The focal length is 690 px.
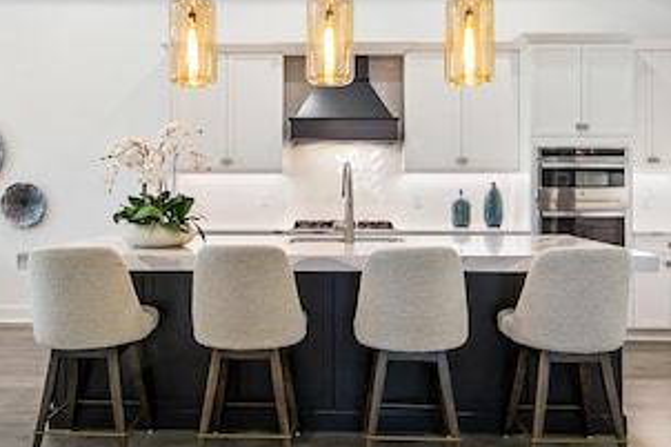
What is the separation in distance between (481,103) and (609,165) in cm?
113

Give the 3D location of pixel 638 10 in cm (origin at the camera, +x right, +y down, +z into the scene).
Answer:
(265, -188, 602)

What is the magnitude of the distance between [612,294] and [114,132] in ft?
14.9

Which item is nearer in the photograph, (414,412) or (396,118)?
(414,412)

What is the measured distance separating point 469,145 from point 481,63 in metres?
2.64

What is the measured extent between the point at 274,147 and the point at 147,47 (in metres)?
1.49

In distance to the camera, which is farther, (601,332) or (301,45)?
(301,45)

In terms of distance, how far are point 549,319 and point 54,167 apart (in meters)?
4.71

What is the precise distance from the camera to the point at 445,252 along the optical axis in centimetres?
290

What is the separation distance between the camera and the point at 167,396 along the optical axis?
139 inches

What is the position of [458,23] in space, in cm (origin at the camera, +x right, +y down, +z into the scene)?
(57, -93, 317)

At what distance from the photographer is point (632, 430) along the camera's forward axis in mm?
3654

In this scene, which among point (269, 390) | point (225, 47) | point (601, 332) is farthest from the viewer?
point (225, 47)

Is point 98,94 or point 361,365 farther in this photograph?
point 98,94

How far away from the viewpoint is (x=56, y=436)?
3.46m

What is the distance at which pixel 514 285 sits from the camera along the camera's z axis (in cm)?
347

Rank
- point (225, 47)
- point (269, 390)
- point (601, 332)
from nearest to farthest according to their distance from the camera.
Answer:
point (601, 332)
point (269, 390)
point (225, 47)

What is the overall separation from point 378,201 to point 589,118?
6.14ft

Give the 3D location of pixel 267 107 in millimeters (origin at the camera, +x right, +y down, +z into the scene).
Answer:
(-575, -983, 5759)

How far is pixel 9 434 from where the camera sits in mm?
3494

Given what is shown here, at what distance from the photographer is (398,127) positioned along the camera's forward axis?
5.91 metres

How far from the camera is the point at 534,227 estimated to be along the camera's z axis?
219 inches

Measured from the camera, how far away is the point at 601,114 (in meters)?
5.56
